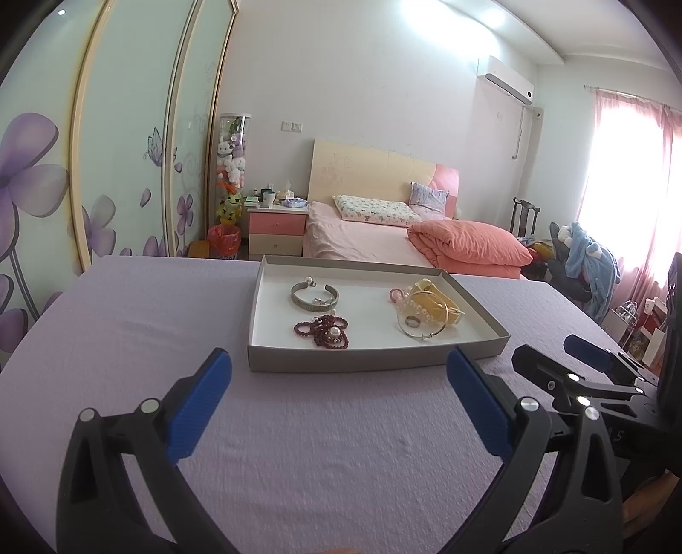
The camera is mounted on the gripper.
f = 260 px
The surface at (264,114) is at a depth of 179.1 cm.
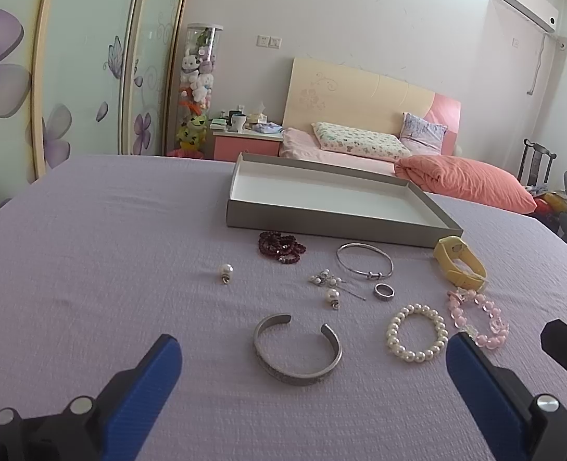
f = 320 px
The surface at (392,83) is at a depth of 221.1 cm.
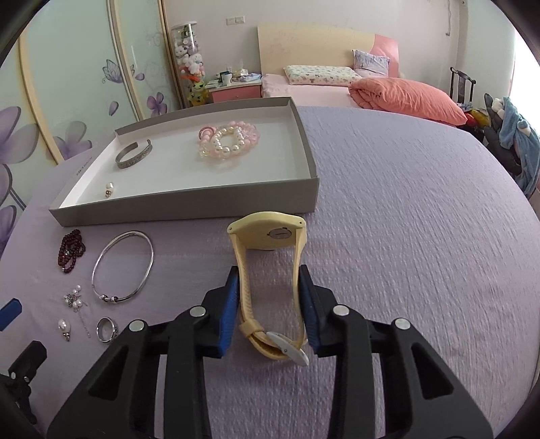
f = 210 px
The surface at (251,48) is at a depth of 149.2 cm.
